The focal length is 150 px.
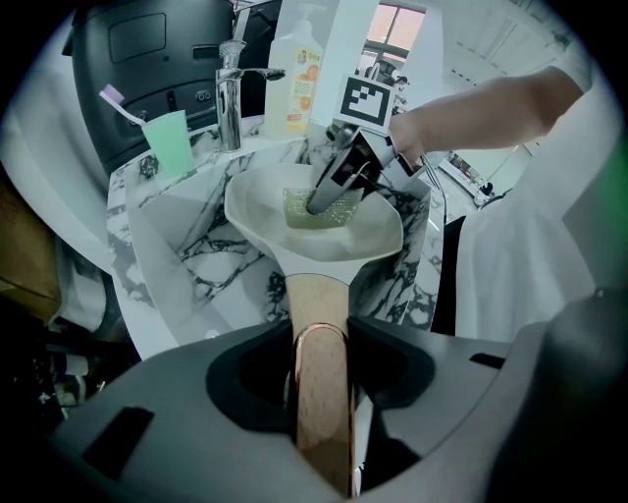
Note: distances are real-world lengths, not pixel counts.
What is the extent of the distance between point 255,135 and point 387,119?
1.019ft

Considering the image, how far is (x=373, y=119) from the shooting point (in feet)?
0.41

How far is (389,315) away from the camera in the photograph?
11.5cm

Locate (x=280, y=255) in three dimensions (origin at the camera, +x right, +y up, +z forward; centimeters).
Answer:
(-3.2, -0.6, 13.6)

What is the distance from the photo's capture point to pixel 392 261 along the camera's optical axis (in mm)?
206

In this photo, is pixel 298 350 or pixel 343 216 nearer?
pixel 298 350

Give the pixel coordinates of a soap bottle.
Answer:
(293, 79)

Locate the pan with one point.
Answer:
(323, 246)

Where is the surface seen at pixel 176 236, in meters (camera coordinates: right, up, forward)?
(-0.260, 0.024, 0.219)

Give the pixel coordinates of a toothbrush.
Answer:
[113,98]

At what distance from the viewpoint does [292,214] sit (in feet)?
0.76

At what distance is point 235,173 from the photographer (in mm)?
249

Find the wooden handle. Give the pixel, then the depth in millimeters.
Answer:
(319,301), 105 millimeters

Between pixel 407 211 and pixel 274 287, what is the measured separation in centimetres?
33.4

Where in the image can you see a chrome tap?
(231,88)

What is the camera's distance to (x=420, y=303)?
10.5cm

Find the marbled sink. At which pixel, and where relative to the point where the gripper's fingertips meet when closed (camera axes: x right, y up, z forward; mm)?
(186, 250), offset (-272, 52, 142)

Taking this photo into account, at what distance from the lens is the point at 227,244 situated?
279mm

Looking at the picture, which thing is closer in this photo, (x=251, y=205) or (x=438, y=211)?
(x=438, y=211)

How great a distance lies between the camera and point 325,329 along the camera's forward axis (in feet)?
0.28

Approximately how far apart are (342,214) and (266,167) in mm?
206

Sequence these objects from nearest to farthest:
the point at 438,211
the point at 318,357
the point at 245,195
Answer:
the point at 318,357
the point at 438,211
the point at 245,195

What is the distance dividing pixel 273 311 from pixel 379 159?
10.51 inches
